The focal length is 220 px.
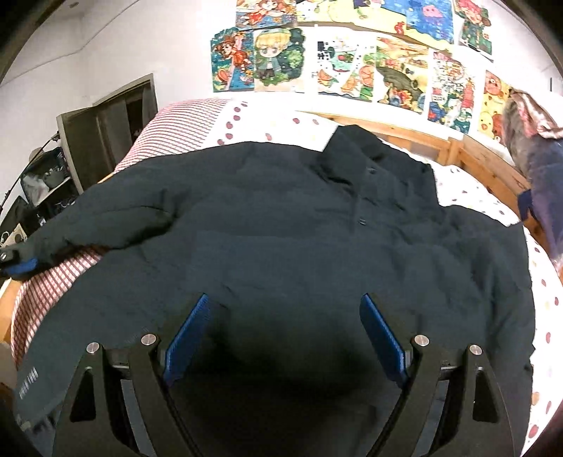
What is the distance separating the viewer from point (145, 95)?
101.3 cm

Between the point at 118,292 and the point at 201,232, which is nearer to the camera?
the point at 118,292

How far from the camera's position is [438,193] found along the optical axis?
0.36m

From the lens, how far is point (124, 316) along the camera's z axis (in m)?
0.15

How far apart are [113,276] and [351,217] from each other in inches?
12.37

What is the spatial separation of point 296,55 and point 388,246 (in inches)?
39.00

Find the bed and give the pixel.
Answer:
(467,185)

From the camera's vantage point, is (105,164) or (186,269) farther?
(105,164)

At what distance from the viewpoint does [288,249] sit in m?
0.22

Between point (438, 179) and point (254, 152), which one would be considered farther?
point (438, 179)

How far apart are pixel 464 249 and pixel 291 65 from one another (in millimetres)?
1013

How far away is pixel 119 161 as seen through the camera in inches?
59.91

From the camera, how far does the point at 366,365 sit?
0.463 feet

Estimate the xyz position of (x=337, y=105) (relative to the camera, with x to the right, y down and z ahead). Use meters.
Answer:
(0.254, -0.623, 0.863)

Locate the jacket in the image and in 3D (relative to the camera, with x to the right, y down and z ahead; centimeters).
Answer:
[299,224], at (1.9, -1.5, 26.0)

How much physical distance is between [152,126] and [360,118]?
0.85m

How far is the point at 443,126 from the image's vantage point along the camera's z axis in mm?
741

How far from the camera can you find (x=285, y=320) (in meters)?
0.17

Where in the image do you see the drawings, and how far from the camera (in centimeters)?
(352, 63), 70.1 centimeters

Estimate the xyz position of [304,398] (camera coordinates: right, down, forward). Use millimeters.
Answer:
(16, 117, 126)
